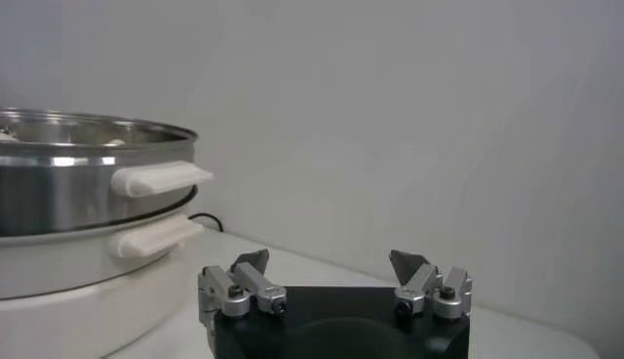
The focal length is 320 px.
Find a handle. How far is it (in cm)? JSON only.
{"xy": [139, 180], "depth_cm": 27.3}
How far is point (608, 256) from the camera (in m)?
0.434
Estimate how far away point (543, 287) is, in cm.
46.9
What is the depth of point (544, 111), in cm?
43.2
